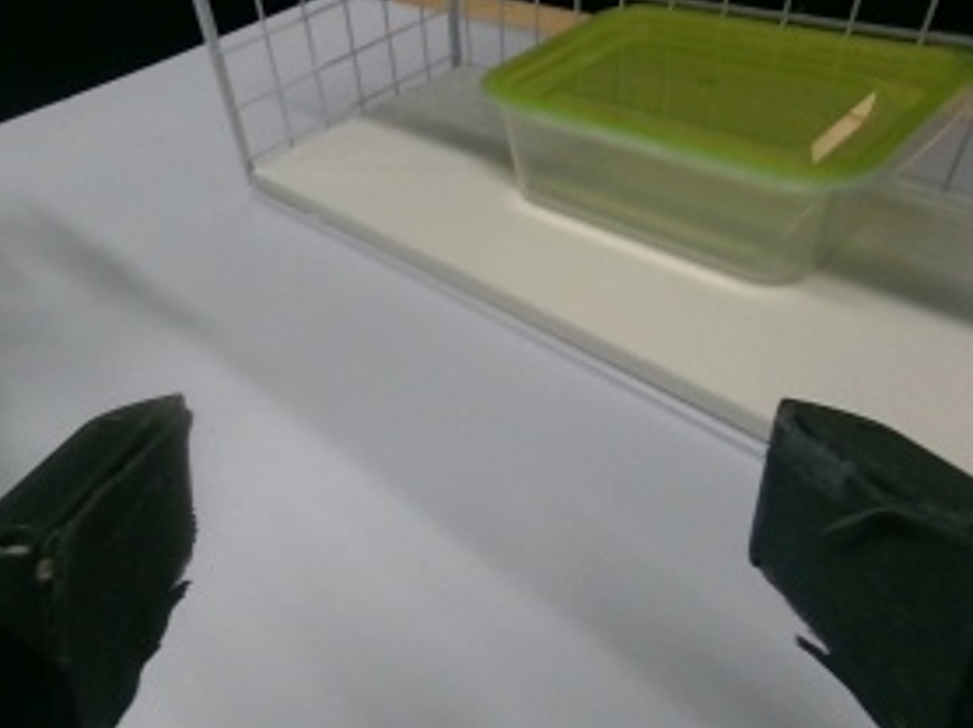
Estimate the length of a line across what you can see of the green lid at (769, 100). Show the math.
Real size ≈ 14.9 cm
Edges: (512, 62), (924, 124)
Apparent size = sqrt((924 - 512)^2 + (124 - 62)^2) = 417 px
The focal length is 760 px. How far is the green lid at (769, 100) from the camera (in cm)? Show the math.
Distance from the camera = focal length * real size / apparent size = 760 * 14.9 / 417 = 27.2 cm
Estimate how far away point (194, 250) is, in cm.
36.3
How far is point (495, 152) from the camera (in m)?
0.365
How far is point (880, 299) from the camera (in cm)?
25.5
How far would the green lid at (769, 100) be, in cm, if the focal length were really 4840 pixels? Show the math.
Distance from the camera = focal length * real size / apparent size = 4840 * 14.9 / 417 = 172.9 cm
